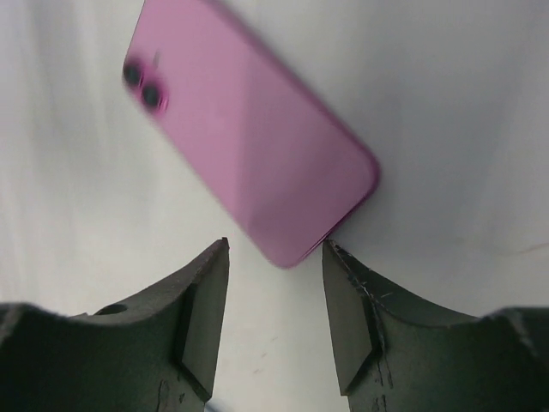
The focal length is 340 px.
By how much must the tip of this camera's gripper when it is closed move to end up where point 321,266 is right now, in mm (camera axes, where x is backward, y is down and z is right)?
(-6, 10, 21)

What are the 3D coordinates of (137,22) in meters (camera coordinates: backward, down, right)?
(-0.179, -0.100, -0.076)

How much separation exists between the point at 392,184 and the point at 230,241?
9.3cm

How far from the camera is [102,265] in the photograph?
0.266 metres

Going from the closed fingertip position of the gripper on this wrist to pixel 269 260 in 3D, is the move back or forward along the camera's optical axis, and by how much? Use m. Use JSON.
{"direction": "forward", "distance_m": 0.019}

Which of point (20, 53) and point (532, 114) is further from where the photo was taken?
point (20, 53)

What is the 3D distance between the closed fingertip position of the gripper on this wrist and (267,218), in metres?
0.017

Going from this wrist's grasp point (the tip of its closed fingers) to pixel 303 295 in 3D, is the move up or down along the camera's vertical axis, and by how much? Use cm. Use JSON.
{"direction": "down", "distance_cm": 2.6}

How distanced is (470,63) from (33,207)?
0.359m

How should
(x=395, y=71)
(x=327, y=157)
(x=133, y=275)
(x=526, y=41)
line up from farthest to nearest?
(x=133, y=275)
(x=327, y=157)
(x=395, y=71)
(x=526, y=41)

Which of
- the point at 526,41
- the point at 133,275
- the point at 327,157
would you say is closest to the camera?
the point at 526,41

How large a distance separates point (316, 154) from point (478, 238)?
0.220 feet

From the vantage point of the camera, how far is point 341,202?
0.137 m

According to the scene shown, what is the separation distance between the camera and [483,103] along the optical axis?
10.4 cm

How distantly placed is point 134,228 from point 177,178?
0.063 metres

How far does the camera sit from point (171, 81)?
17.3cm

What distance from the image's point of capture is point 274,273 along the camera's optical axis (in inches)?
6.78

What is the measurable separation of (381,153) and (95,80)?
190mm

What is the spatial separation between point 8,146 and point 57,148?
0.092 meters

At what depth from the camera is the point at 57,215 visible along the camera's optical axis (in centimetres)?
28.7

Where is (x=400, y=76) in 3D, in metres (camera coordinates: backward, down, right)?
(-0.115, -0.045, 0.042)

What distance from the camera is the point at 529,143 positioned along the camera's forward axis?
0.104m

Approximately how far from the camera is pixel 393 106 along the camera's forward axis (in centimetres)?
11.9

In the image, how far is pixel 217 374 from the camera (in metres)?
0.219

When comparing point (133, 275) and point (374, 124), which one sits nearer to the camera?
point (374, 124)

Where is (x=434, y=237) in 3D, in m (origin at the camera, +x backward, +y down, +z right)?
(-0.126, 0.011, 0.059)
